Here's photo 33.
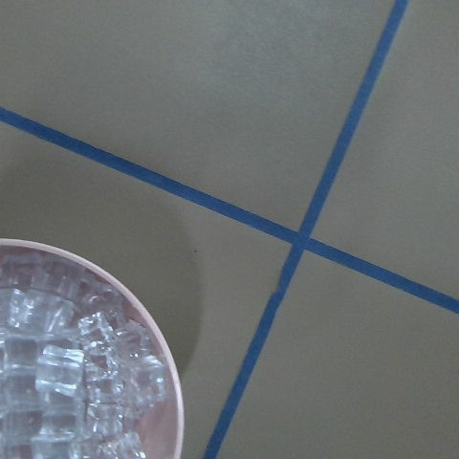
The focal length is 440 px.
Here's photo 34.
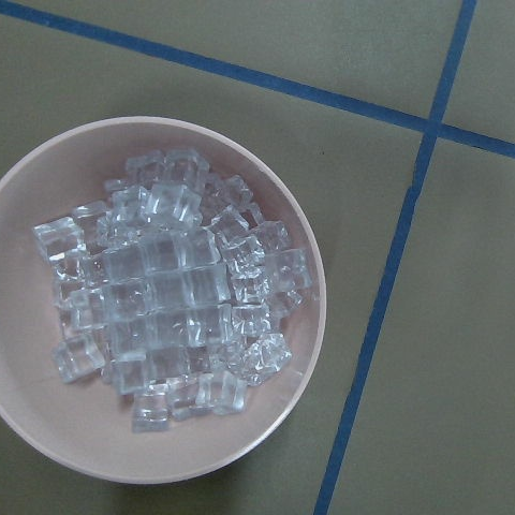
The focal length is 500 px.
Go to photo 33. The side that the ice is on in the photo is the left.
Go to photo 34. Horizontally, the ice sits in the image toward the left.
